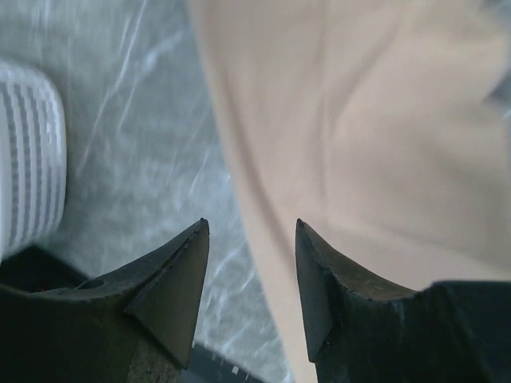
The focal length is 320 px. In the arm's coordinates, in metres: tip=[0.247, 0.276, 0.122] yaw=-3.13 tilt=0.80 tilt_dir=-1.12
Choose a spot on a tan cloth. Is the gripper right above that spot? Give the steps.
Tan cloth: at (361, 131)
Going straight down, the gripper lands at: (314, 191)
Offset right in the picture ≈ 0.034 m
Offset up in the picture ≈ 0.048 m
Picture right, in the arm's axes = (cos(yaw), sin(yaw)) = (cos(-3.13), sin(-3.13)) = (-1.000, -0.012)
Picture up, in the arm's axes = (-sin(yaw), cos(yaw)) = (0.012, -1.000)
Move = offset right × picture right + offset up × picture up = 0.034 × (-1.000, -0.012) + 0.048 × (0.012, -1.000) = (-0.033, -0.048) m
Target = tip + move = (0.247, 0.276) + (-0.033, -0.048) = (0.214, 0.228) m
Length of the move = √((-0.033)² + (-0.048)²) = 0.058 m
Lined up (within 0.02 m)? 0.058 ≥ 0.02, so no
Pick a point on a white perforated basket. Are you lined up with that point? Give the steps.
White perforated basket: at (33, 125)
Going straight down, the gripper lands at: (314, 191)
Offset right in the picture ≈ -0.265 m
Offset up in the picture ≈ 0.056 m
Picture right, in the arm's axes = (cos(yaw), sin(yaw)) = (cos(-3.13), sin(-3.13)) = (-1.000, -0.012)
Picture up, in the arm's axes = (-sin(yaw), cos(yaw)) = (0.012, -1.000)
Move = offset right × picture right + offset up × picture up = -0.265 × (-1.000, -0.012) + 0.056 × (0.012, -1.000) = (0.266, -0.053) m
Target = tip + move = (0.247, 0.276) + (0.266, -0.053) = (0.513, 0.223) m
Length of the move = √(0.266² + (-0.053)²) = 0.271 m
Lined up (within 0.02 m)? 0.271 ≥ 0.02, so no
